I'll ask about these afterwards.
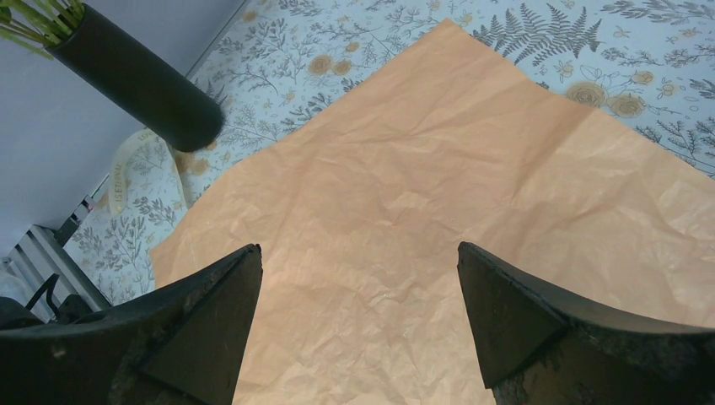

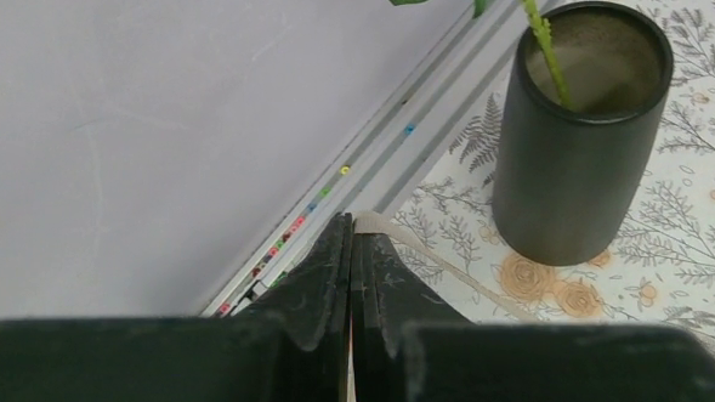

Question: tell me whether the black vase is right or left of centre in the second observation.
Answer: right

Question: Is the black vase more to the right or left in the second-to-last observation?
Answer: left

